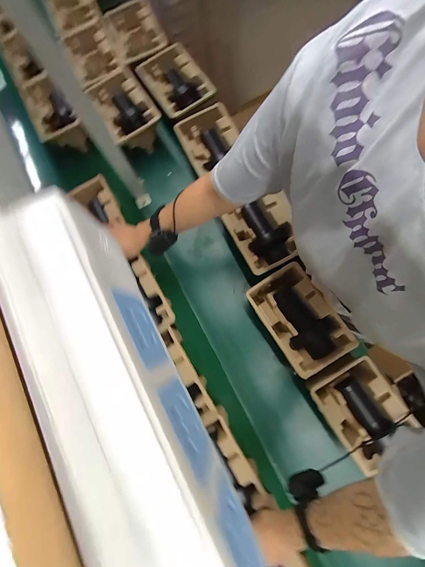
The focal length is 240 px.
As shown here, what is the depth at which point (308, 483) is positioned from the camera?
41.2cm

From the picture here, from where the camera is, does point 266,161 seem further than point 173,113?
No

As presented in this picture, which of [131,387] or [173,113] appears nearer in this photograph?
[131,387]

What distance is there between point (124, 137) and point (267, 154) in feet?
1.793

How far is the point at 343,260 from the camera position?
0.908ft

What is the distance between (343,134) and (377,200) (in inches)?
2.55

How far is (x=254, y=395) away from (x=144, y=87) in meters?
1.021

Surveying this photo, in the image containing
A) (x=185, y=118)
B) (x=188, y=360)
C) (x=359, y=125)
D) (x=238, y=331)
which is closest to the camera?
(x=359, y=125)

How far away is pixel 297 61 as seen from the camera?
0.221 m

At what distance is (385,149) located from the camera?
0.184 metres

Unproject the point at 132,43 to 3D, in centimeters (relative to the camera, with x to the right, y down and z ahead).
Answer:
(-24.0, -71.7, 72.2)

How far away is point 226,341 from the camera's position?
0.939m

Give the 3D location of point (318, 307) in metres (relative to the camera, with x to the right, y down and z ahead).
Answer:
(0.238, 0.053, 0.541)

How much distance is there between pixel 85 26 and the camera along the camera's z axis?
28.45 inches

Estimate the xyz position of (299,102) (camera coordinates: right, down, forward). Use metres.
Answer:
(0.079, -0.164, 0.219)

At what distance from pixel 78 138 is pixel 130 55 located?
275 millimetres

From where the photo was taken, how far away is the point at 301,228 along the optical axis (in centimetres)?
32.0

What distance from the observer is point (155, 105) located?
2.206 ft

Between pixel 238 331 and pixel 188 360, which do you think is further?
pixel 238 331

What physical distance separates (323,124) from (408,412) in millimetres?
552

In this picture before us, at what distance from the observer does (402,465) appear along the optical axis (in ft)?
0.939

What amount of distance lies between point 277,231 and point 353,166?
37.6 cm

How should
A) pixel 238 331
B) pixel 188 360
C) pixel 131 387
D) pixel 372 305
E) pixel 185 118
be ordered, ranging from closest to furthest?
pixel 131 387 < pixel 372 305 < pixel 188 360 < pixel 185 118 < pixel 238 331
